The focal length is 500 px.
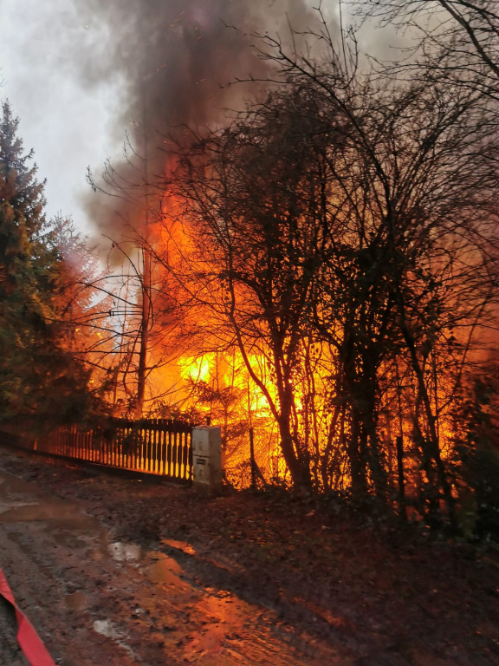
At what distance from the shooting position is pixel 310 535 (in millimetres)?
4988

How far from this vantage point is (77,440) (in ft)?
31.6

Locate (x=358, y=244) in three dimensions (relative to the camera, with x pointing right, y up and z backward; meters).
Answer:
(1.19, 0.96, -5.46)

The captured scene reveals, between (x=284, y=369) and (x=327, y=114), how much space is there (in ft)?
10.5

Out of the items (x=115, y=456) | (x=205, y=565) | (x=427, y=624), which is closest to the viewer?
(x=427, y=624)

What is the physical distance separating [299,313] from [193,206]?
2262mm

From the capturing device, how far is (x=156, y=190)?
8656 mm

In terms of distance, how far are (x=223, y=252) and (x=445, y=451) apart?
3.69 meters

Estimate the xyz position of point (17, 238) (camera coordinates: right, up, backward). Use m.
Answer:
(-7.03, 2.85, -15.18)

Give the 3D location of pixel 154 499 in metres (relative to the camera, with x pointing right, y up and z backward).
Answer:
(-1.27, -2.22, -6.68)

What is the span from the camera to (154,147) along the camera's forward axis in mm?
9000

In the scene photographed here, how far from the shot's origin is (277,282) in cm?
623

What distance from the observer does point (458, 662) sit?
2.86 meters

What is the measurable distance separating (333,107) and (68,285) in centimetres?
678

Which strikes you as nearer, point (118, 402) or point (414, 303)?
point (414, 303)

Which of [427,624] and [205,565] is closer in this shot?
[427,624]

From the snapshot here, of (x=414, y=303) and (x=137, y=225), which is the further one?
(x=137, y=225)

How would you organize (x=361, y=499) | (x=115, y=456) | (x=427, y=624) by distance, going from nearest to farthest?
(x=427, y=624), (x=361, y=499), (x=115, y=456)

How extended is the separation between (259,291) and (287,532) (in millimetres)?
2923

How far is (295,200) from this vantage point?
552 centimetres

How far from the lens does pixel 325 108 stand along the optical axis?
518cm

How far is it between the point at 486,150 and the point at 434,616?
397 centimetres

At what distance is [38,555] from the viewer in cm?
468
